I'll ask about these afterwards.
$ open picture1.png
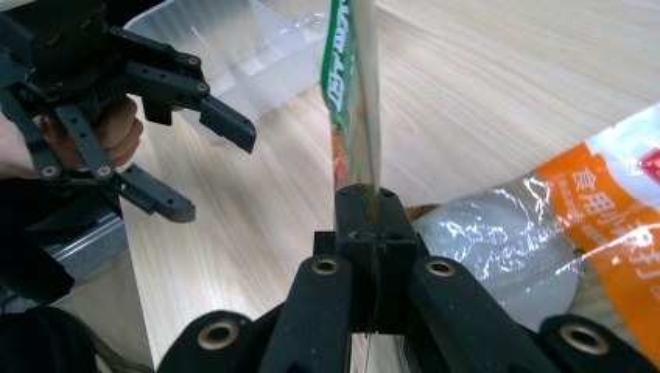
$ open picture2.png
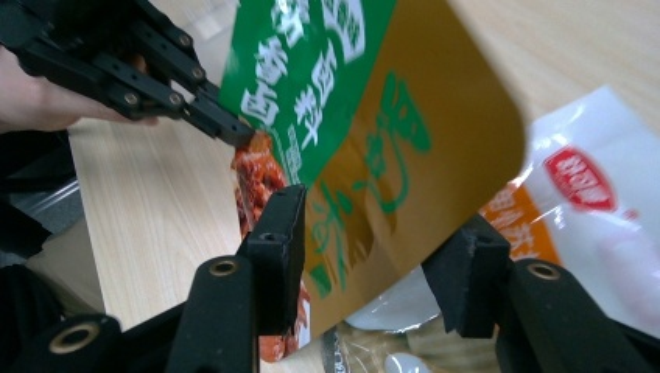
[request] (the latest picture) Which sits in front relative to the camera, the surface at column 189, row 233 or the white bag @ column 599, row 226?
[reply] the white bag @ column 599, row 226
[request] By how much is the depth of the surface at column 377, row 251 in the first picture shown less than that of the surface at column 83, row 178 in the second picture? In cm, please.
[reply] 25.4 centimetres
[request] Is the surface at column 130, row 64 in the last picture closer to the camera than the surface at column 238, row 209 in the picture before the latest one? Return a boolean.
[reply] true
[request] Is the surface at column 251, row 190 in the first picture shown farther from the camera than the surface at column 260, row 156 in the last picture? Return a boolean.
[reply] true
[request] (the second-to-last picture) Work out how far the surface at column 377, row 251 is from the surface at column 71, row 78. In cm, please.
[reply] 20.6 centimetres
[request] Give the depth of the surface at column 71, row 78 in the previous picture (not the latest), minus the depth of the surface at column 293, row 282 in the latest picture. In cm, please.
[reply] 10.9 centimetres
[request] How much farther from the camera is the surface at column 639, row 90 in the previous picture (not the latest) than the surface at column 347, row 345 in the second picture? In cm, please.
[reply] 7.6 centimetres
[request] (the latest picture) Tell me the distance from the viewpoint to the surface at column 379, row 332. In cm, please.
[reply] 18.5 centimetres
